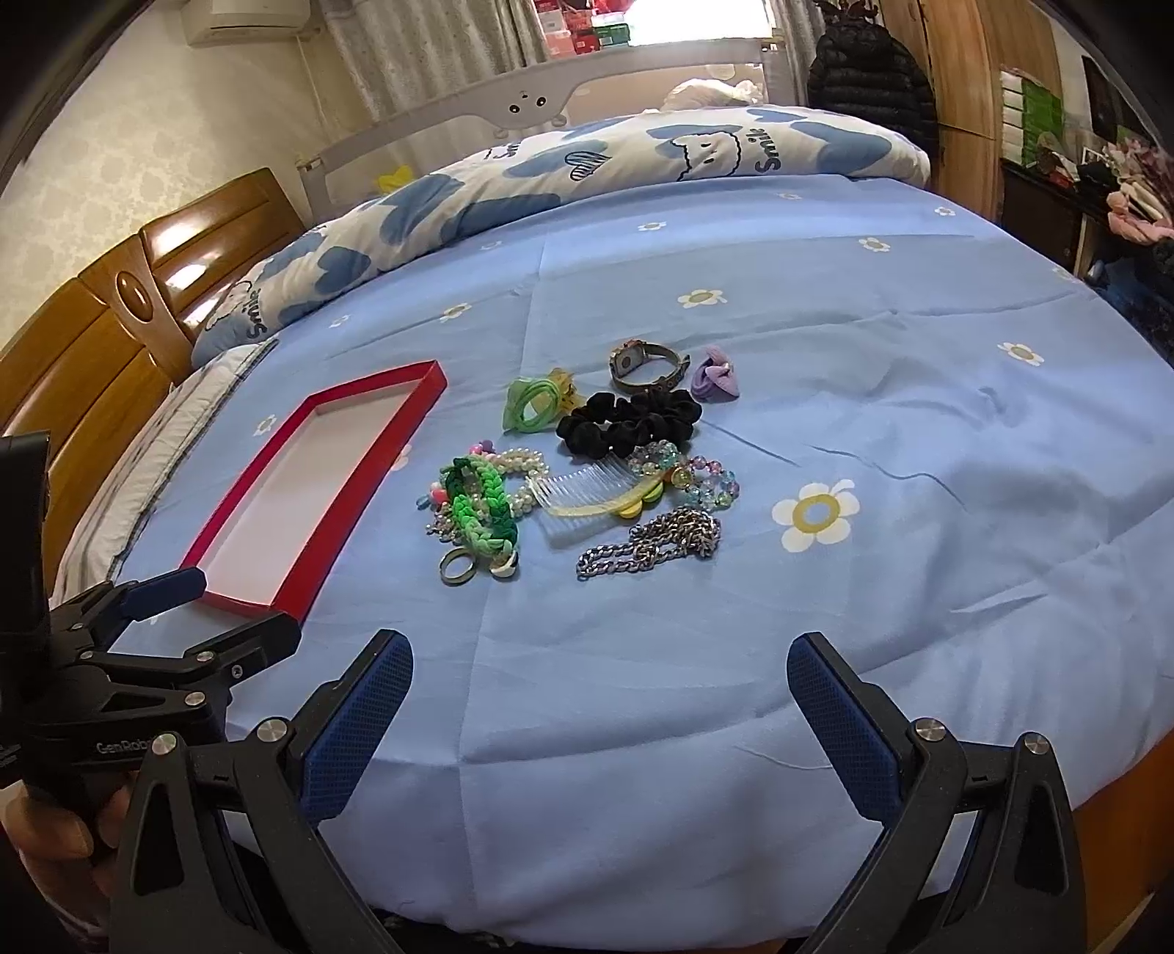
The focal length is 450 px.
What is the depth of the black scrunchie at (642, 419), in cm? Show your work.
True size ≈ 9.4 cm
Opposite edges: (557, 430), (700, 415)
Size in the image = √((700 − 557)² + (430 − 415)²) = 144 px
Depth = focal length × true size / size in the image = 450 × 9.4 / 144 = 29.4 cm
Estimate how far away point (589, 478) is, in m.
0.280
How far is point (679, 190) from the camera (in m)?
0.742
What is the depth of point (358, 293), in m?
0.814
